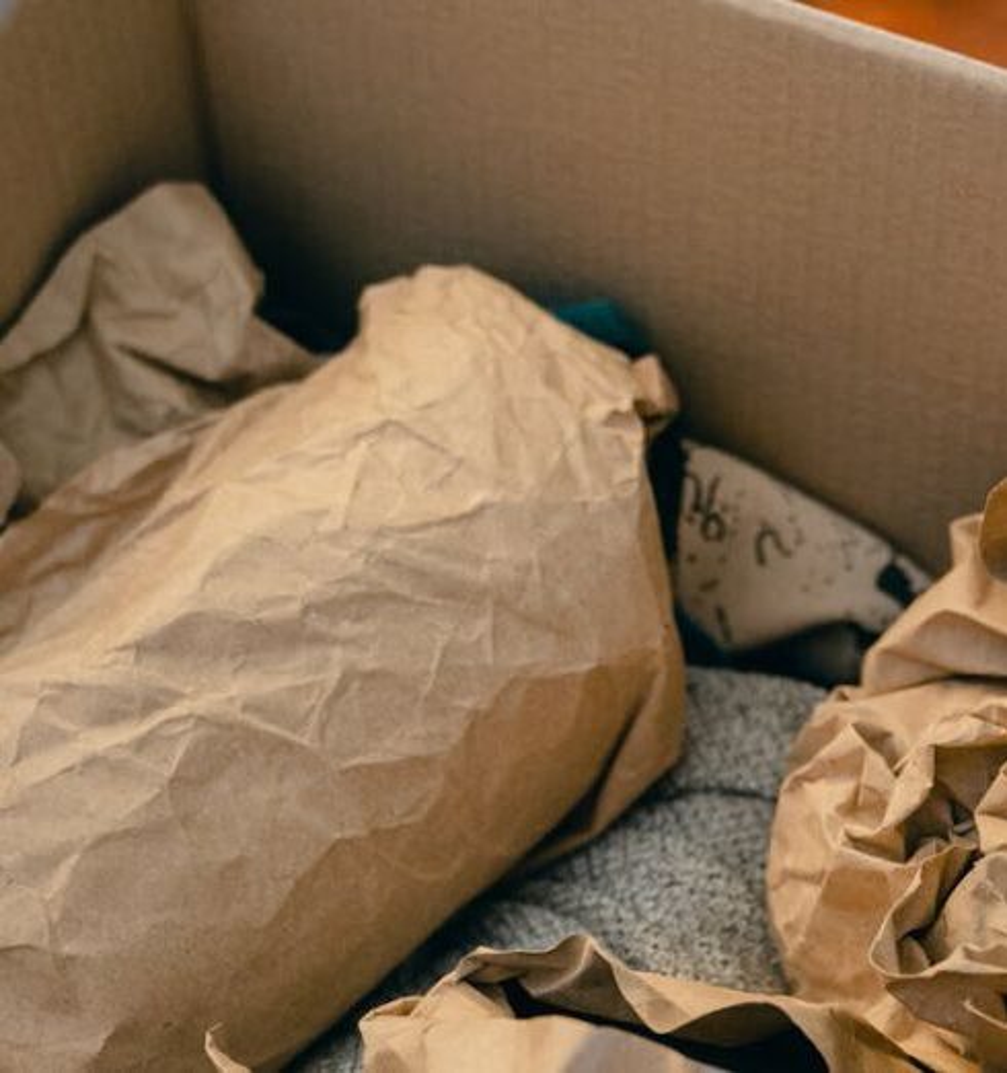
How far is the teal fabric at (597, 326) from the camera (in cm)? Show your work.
Opposite edges: (560, 305), (651, 350)
Real size ≈ 3.3 cm
Size in the image = sqrt((651 - 560)^2 + (350 - 305)^2) = 102 px
Focal length ≈ 3100 px
Distance from the camera = focal length * real size / size in the image = 3100 * 3.3 / 102 = 100.3 cm
